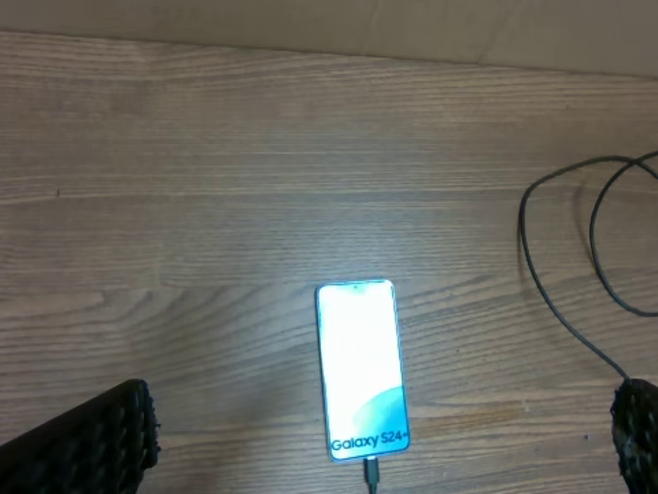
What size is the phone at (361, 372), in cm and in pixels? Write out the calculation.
Physical size: about 15.7 cm
Edge pixels: (352, 283), (370, 456)
Size in pixels = sqrt((370 - 352)^2 + (456 - 283)^2) = 174 px
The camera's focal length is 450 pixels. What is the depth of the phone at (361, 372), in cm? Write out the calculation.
Distance = focal length * physical size / size in pixels = 450 * 15.7 / 174 = 40.6 cm
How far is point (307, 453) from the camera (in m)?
0.393
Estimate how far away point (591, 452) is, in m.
0.454
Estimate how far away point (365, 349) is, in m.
0.418
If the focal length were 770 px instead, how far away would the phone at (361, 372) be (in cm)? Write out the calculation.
Distance = focal length * physical size / size in pixels = 770 * 15.7 / 174 = 69.5 cm
